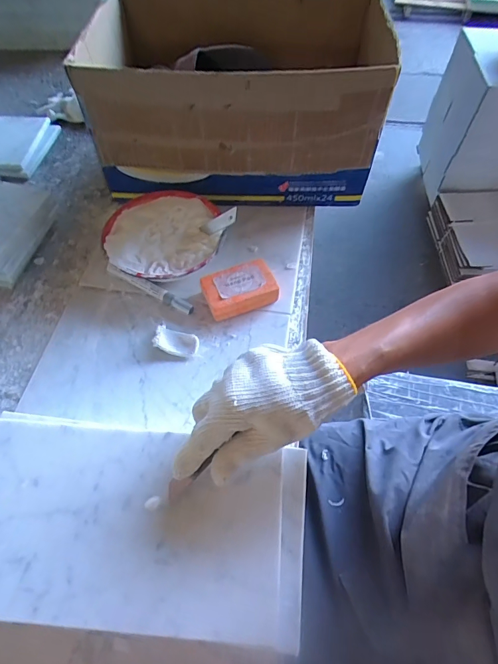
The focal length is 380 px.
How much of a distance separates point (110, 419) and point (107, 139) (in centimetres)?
39.5

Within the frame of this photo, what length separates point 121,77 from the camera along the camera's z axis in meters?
0.48

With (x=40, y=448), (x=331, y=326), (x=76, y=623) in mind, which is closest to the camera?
(x=76, y=623)

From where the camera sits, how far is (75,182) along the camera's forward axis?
2.246 feet

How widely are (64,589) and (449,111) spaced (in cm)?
187.6

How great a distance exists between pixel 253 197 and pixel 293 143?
0.361 feet

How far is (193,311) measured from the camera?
512mm

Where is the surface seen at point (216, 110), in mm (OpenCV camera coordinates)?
(-43, -287, 498)

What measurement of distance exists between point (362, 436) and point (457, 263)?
3.779 feet

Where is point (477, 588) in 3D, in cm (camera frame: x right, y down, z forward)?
(17.8, 20.0, 29.9)

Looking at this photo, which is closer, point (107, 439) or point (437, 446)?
point (107, 439)

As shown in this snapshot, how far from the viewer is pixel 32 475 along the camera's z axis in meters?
0.34

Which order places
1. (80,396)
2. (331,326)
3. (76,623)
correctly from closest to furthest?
1. (76,623)
2. (80,396)
3. (331,326)

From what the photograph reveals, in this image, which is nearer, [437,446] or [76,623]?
[76,623]

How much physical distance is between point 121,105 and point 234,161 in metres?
0.16

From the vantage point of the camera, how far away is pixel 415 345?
317mm

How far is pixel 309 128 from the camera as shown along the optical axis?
514 millimetres

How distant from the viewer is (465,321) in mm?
325

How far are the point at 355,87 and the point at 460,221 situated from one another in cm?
118.1

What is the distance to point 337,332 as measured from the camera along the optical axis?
1.59m

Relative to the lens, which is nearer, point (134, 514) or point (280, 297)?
point (134, 514)

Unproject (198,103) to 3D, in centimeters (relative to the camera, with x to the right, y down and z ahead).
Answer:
(-6.5, -29.3, 49.1)

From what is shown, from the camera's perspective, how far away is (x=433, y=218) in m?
1.53
